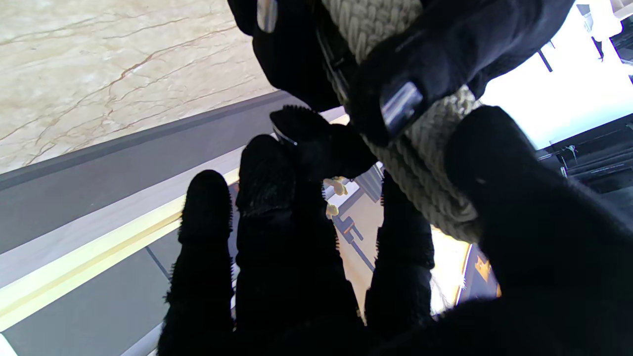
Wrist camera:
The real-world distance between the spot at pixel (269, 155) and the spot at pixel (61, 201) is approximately 365 mm.
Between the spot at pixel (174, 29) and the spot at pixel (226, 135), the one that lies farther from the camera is the spot at pixel (226, 135).
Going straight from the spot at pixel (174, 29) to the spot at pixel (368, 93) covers 265 mm.
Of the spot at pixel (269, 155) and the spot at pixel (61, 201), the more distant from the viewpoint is the spot at pixel (61, 201).
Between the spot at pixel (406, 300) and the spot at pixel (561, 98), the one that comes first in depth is the spot at pixel (406, 300).
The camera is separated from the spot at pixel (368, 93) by 67 mm.
